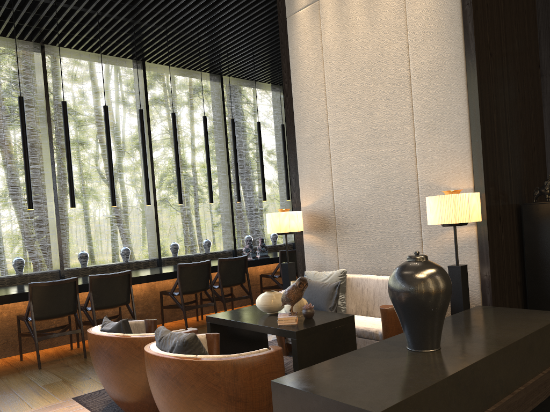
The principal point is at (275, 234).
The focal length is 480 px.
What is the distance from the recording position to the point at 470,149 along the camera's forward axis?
12.0ft

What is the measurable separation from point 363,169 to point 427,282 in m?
2.33

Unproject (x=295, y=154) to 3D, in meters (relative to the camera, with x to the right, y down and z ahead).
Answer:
(0.22, -0.86, 5.12)

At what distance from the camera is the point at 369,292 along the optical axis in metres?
4.12

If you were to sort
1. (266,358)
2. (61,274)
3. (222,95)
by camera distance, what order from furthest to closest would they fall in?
(222,95) → (61,274) → (266,358)

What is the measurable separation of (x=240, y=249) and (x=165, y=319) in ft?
8.85

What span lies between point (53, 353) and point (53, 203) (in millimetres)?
2412

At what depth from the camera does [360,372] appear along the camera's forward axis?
2.11 metres

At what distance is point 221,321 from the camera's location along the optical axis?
362 cm

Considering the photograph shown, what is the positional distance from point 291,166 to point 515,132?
218 cm

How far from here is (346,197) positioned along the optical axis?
4626mm

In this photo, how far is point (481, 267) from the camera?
3.66 metres

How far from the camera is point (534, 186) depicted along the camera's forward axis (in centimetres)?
419

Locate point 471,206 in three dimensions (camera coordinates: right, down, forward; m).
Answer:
(1.38, -0.19, 3.34)

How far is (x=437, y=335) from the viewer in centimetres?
234

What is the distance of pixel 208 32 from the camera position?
22.0 feet

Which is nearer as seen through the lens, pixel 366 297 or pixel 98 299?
pixel 366 297

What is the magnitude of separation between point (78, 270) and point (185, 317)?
2.22 meters

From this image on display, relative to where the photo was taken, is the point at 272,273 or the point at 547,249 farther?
the point at 272,273

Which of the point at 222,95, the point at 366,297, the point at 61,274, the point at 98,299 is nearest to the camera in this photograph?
the point at 366,297

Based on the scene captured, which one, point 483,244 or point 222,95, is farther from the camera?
point 222,95

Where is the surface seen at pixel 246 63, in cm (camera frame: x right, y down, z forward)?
(-48, -290, 805)

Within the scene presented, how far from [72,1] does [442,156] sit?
14.9 ft
